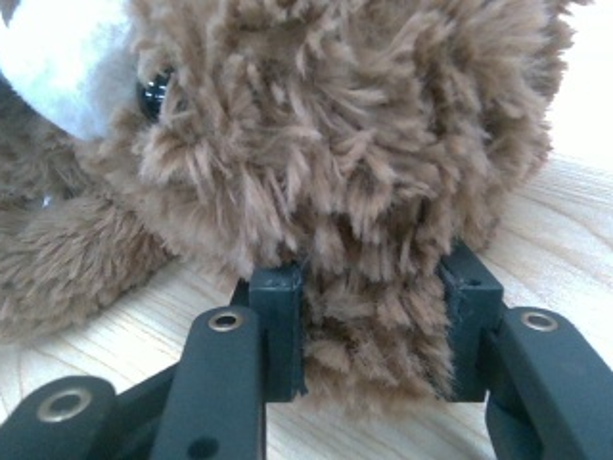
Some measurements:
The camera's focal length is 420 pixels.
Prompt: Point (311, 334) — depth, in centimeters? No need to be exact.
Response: 8 centimeters

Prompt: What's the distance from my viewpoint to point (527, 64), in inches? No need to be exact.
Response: 3 inches

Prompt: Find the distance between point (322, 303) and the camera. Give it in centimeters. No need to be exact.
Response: 8 centimeters

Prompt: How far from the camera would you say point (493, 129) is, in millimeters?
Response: 76 millimeters

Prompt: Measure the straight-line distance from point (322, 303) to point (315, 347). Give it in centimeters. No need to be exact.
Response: 1 centimeter

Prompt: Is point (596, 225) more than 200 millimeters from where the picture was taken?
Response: nope

